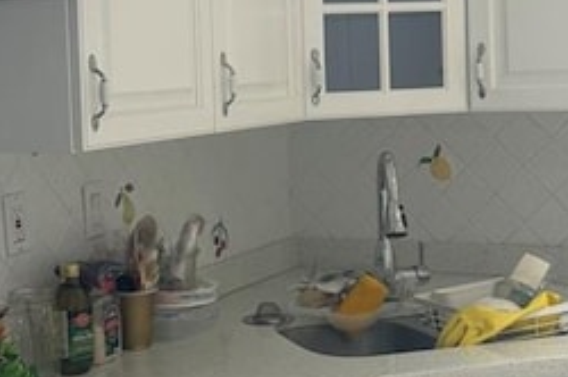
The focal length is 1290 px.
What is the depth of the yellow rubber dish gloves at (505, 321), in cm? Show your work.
Endpoints: (438, 336), (559, 301)
True size ≈ 25.8 cm
Apparent size = √((559 - 438)² + (336 - 301)²) = 126 px
Depth = focal length · true size / apparent size = 1290 · 25.8 / 126 = 264.1 cm
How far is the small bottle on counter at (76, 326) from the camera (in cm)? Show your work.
Endpoints: (70, 263), (76, 375)
True size ≈ 21.7 cm
Apparent size = √((76 - 70)² + (375 - 263)²) = 112 px
Depth = focal length · true size / apparent size = 1290 · 21.7 / 112 = 249.9 cm
